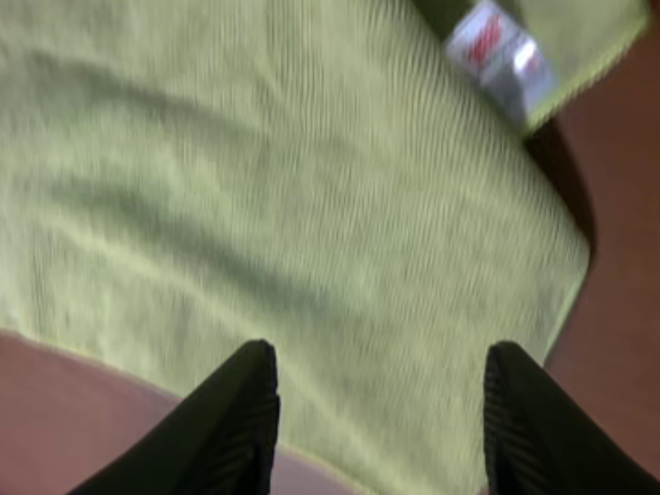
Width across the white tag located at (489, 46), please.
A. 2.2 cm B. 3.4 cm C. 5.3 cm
A

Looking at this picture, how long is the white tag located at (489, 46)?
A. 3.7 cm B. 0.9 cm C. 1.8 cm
A

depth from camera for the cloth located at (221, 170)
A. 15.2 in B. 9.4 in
B

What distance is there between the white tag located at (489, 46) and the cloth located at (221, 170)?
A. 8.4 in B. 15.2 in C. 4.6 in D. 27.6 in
C

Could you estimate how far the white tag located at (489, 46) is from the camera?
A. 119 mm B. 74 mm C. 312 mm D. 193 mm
D

